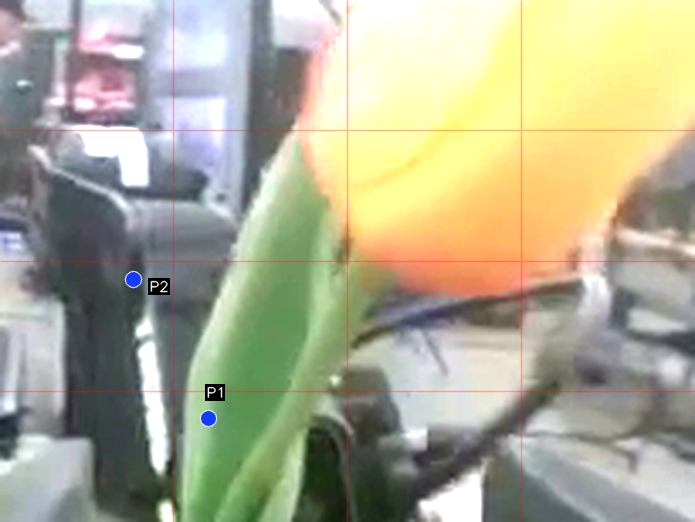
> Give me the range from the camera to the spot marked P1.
It's about 0.15 m away.
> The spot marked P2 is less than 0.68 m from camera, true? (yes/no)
Yes.
